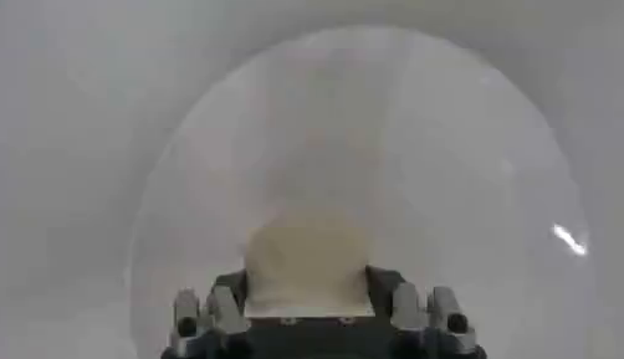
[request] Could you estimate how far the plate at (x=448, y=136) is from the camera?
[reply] 28.9cm
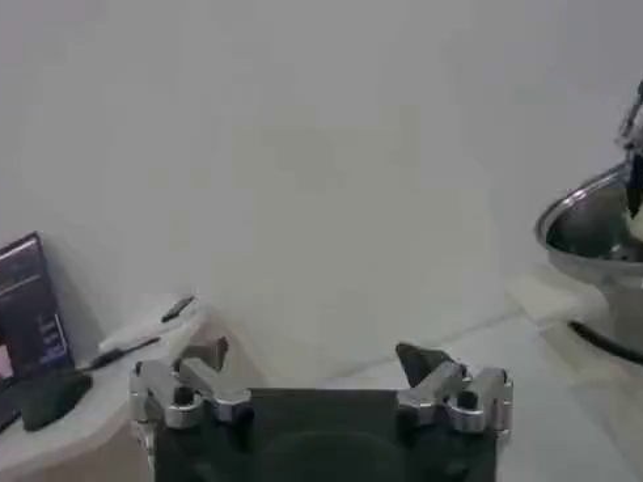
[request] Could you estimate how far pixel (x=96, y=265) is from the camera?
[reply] 78.3cm
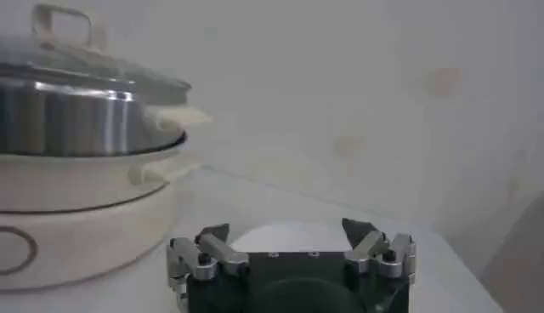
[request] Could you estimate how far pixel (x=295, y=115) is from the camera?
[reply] 62.1cm
